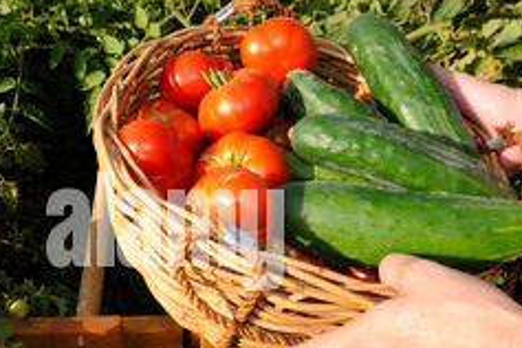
<question>Estimate the depth separation of the red tomato at [245, 157] relative to the surface at [199, 274]. I need it in centimetres. Return JSON.</question>
<answer>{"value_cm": 8.6}</answer>
<question>Estimate the depth separation of the surface at [384, 60] relative to the surface at [252, 214]. I need it in centimetres. Return JSON.</question>
<answer>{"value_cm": 8.8}</answer>
<question>distance camera the green cucumber at [408, 223]
I need it in centimetres. Return JSON.</question>
<answer>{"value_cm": 53.7}</answer>
<question>In this picture, how far from the camera is the surface at [412, 203], in centimetres? Return JSON.</question>
<answer>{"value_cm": 54.3}</answer>
<question>Calculate the distance from the red tomato at [245, 157] to the surface at [252, 214]. I need it in centimetres. Return JSON.</question>
<answer>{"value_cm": 8.5}</answer>
